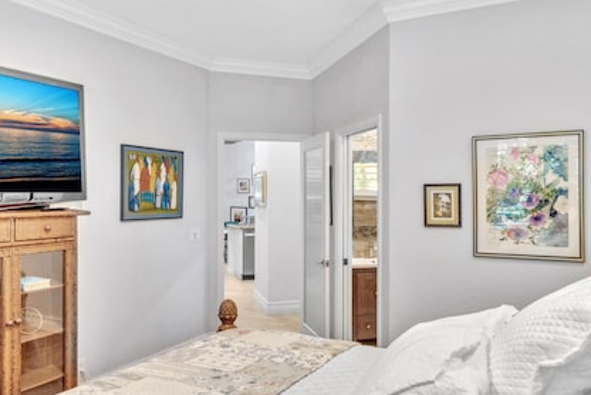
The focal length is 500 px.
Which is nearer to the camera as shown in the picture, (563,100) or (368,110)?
(563,100)

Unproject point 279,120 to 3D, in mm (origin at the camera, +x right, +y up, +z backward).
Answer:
(-155, 725, -4655)

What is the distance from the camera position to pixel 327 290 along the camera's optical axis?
13.5 feet

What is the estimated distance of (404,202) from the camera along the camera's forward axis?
3.25 metres

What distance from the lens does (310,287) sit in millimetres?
4577

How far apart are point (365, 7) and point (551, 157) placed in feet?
4.93

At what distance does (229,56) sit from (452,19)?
201cm

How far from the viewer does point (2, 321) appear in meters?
2.51

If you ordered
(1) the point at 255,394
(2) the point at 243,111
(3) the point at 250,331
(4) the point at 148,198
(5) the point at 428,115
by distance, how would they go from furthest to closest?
1. (2) the point at 243,111
2. (4) the point at 148,198
3. (5) the point at 428,115
4. (3) the point at 250,331
5. (1) the point at 255,394

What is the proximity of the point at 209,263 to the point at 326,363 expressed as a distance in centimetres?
258

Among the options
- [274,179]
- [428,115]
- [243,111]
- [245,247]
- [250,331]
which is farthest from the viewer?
[245,247]

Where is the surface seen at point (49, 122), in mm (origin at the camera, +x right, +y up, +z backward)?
(-1524, 461, -3037)

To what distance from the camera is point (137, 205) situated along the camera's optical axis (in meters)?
3.74

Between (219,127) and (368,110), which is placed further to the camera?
(219,127)

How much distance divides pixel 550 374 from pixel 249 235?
7.33 m

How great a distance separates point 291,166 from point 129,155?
2543mm

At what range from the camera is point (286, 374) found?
73.8 inches

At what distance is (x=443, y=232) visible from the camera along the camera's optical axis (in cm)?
313

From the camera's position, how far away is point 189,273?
4.27 m

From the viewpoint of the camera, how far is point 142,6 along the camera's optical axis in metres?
3.30

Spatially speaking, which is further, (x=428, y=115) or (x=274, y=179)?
(x=274, y=179)

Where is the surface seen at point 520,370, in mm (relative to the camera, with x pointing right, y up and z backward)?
(491, -377, -1094)

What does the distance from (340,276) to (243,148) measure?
6488 mm
